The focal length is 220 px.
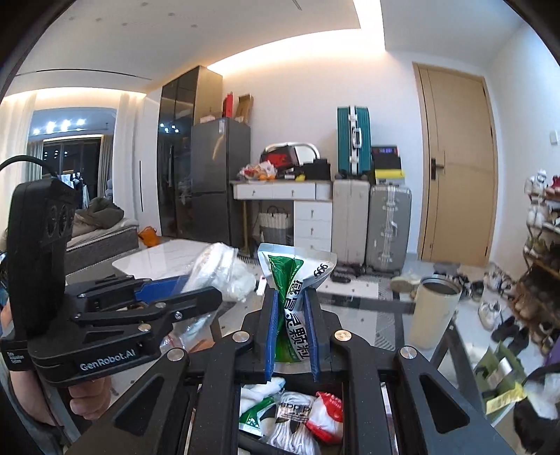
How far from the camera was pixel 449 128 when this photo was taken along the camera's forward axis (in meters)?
1.473

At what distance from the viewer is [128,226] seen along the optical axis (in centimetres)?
145.1

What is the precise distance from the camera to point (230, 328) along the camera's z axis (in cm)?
41.0

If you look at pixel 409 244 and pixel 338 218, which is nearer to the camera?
pixel 338 218

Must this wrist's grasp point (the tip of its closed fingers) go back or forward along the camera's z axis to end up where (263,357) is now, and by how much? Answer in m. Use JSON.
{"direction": "back", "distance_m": 0.057}

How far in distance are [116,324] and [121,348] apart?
2.8cm

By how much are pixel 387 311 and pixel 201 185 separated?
2.169 m

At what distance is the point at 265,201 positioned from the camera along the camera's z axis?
7.247 ft

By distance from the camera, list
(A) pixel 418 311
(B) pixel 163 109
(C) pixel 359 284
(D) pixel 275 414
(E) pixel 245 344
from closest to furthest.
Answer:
(E) pixel 245 344, (D) pixel 275 414, (A) pixel 418 311, (C) pixel 359 284, (B) pixel 163 109

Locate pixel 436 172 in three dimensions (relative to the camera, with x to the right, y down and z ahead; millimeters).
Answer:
(1435, -692, 1666)

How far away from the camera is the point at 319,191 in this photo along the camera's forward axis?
1752mm

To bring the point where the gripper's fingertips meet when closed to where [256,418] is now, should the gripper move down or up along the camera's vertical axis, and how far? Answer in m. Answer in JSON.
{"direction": "down", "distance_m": 0.183}

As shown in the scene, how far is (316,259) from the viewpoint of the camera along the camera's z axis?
12.4 cm

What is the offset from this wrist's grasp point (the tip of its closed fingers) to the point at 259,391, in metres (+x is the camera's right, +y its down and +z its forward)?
(-0.038, 0.141, 0.081)

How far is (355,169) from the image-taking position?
159.5cm

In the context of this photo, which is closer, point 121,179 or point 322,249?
point 322,249

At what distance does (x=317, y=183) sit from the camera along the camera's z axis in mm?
1735

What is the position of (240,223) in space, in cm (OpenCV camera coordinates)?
(-53.2, -20.7, 223.5)

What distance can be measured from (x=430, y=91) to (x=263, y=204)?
7.248ft

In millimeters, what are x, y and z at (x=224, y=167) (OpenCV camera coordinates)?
(-648, -739, 1955)

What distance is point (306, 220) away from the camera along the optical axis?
184.0 centimetres

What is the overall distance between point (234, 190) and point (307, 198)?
0.759 m

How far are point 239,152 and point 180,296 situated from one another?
2.280 meters

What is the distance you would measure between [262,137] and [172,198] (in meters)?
1.395

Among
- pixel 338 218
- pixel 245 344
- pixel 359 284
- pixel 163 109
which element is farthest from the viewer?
pixel 163 109

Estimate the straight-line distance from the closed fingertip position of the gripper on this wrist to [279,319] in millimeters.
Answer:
20

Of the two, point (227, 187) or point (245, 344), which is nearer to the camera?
point (245, 344)
